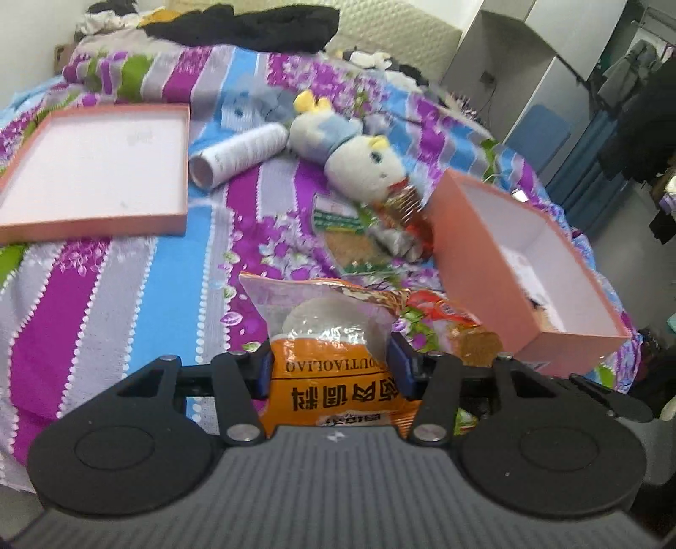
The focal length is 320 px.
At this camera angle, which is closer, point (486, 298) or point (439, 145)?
point (486, 298)

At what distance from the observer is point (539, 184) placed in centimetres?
98.7

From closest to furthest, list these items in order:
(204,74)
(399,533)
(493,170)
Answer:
(399,533) < (204,74) < (493,170)

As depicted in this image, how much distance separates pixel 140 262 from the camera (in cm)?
30.1

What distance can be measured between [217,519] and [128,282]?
1.030 feet

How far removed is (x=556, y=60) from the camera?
1341mm

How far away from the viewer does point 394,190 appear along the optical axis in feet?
1.64

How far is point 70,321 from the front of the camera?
0.22 m

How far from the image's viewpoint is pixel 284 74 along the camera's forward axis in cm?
63.0

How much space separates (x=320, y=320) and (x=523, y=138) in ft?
7.03

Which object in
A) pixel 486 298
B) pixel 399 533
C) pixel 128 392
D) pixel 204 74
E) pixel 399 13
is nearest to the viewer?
pixel 399 533

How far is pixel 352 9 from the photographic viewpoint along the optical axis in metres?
1.44

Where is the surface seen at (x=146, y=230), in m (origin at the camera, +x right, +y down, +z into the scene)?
(-0.226, -0.041, 0.324)

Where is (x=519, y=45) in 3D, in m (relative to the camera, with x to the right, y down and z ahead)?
(1.308, -1.588, 1.574)

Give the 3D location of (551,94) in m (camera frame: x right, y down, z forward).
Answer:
(1.448, -1.160, 1.545)

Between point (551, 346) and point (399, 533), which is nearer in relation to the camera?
point (399, 533)

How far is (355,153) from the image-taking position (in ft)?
1.58

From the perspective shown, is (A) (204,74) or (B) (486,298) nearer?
(B) (486,298)

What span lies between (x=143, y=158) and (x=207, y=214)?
6.94 inches

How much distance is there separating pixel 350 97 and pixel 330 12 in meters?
0.57

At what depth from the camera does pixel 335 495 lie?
43 millimetres

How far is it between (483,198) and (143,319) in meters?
0.58

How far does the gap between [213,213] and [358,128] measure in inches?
12.53
